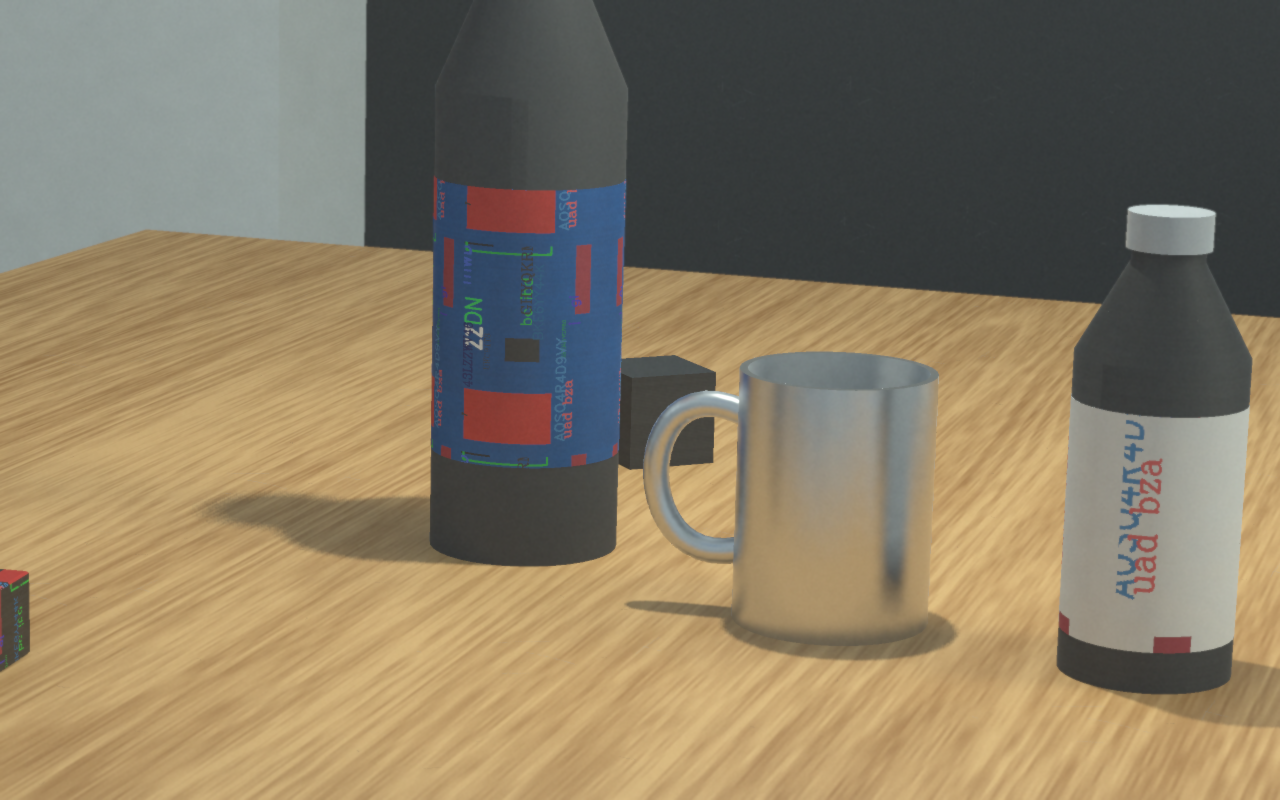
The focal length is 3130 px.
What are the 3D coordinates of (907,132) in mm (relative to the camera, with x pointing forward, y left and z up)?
(4469, -382, 382)

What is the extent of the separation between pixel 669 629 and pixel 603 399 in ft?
0.40

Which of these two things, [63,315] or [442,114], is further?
[63,315]

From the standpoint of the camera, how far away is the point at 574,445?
1.23 m

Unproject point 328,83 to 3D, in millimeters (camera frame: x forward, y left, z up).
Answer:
(3702, 369, 375)

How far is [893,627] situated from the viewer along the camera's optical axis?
3.756 feet

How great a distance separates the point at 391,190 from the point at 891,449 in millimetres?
3130

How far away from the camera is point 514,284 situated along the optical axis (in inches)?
47.79

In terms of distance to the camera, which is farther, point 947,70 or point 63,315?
point 947,70

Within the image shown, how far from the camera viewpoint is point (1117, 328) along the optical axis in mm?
1079

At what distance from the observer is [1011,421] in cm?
153.2

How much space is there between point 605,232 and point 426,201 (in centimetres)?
303.0

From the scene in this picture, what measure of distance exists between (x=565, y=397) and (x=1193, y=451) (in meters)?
0.27

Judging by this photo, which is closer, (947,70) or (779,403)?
(779,403)

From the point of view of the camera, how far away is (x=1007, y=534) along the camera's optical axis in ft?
4.30

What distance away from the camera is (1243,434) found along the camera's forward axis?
3.569ft

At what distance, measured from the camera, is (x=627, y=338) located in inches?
67.71

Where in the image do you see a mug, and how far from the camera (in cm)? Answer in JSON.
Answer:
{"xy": [818, 495], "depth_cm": 112.9}
